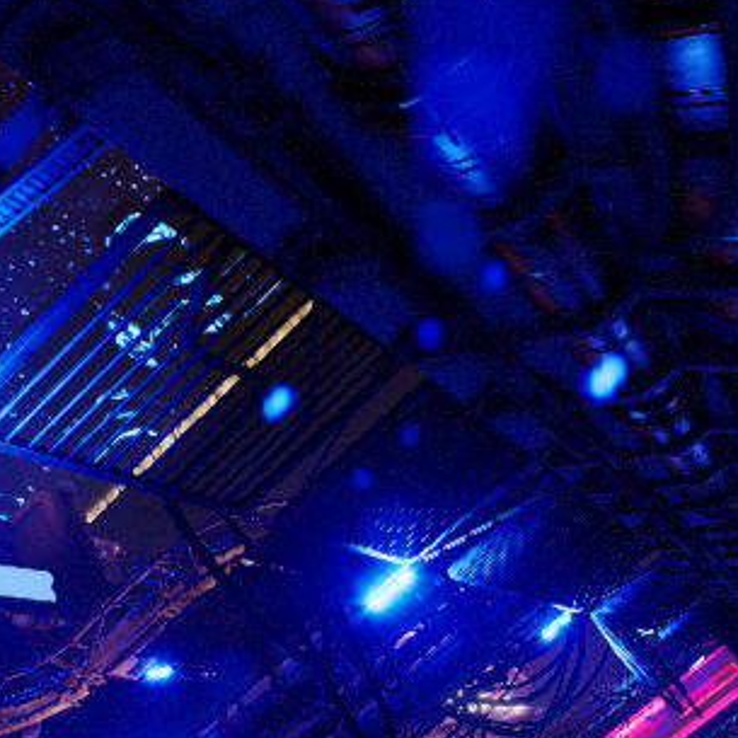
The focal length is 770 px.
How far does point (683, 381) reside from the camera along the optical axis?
730 cm

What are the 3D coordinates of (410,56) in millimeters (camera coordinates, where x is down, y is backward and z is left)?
(-1367, -3443, -196)

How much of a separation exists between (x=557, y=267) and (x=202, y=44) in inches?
123

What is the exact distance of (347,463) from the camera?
25.0ft

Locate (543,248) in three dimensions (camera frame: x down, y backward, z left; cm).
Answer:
(-75, -482, -111)

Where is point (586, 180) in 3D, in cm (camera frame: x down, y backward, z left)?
(-104, -423, -122)

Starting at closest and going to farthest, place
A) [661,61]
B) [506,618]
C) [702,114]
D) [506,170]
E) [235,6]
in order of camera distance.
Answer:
1. [235,6]
2. [661,61]
3. [702,114]
4. [506,170]
5. [506,618]

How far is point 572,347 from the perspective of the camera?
636 cm

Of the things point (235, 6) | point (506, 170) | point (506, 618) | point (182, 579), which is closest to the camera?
point (235, 6)

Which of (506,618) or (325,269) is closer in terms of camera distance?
(325,269)

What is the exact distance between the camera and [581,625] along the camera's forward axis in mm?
20990

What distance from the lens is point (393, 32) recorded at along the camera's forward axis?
3315 mm

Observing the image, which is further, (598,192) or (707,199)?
(598,192)

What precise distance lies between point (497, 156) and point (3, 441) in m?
3.75

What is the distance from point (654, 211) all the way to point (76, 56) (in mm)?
3002

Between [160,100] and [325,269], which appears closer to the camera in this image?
[160,100]

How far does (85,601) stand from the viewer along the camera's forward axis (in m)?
64.9

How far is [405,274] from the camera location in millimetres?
4588

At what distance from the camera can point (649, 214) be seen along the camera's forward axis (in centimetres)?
437

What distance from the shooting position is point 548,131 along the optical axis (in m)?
4.16

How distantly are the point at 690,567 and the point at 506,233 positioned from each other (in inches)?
587

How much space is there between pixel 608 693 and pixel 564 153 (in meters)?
45.3

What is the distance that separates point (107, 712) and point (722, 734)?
38648mm
